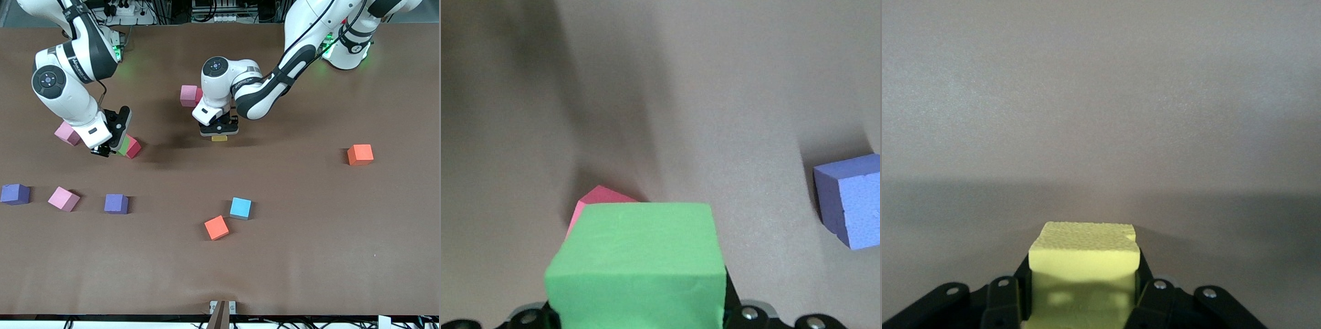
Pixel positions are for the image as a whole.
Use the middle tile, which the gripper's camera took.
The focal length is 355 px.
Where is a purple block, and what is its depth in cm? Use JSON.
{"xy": [871, 200], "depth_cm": 27.0}
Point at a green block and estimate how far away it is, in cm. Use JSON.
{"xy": [638, 281], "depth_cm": 11.2}
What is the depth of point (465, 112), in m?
0.340
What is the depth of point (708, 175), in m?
0.334
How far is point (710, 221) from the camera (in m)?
0.150
